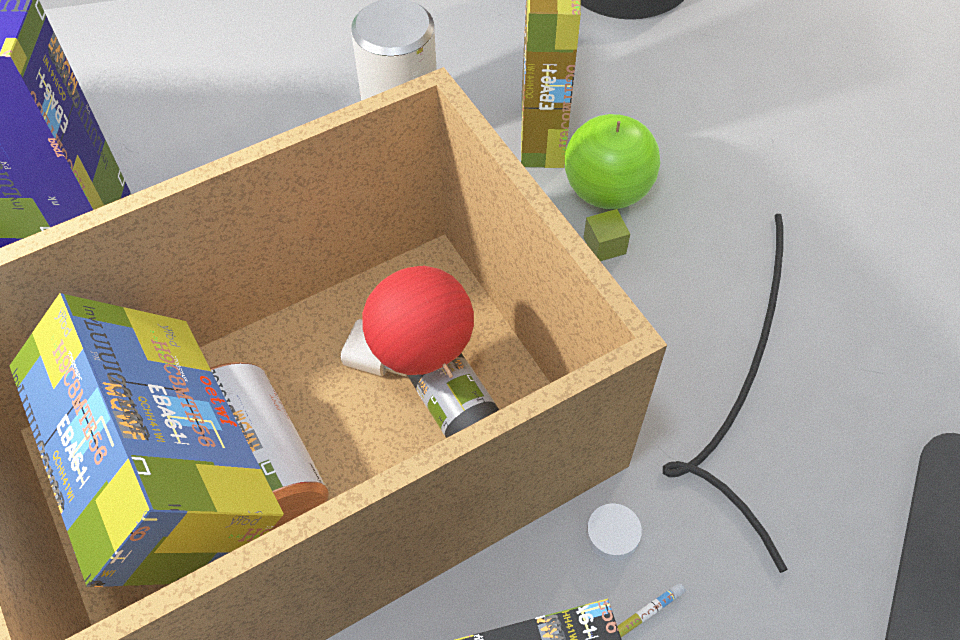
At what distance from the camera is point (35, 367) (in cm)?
58.0

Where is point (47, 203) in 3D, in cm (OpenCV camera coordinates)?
(-32.9, -8.9, 73.3)

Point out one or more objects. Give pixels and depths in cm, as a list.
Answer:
- cube (606, 235): 76.7 cm
- box (548, 80): 75.3 cm

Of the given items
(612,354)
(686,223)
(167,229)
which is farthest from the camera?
(686,223)

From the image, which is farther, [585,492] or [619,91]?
[619,91]

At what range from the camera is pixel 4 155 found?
0.687 meters

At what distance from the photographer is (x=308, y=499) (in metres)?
0.622

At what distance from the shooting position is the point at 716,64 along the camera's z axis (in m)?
0.909

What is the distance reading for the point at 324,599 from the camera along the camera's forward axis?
566 millimetres

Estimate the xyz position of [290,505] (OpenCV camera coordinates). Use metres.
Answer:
(-0.121, 0.119, 0.615)

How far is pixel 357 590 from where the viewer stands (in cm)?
58.5

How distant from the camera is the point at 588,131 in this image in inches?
30.44

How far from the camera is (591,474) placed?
65.6 centimetres

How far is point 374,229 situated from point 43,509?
30.6cm

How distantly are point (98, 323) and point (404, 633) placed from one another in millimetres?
275

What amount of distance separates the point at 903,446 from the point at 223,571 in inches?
19.21

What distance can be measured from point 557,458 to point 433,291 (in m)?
0.134

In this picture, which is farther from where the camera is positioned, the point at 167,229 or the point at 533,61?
the point at 533,61
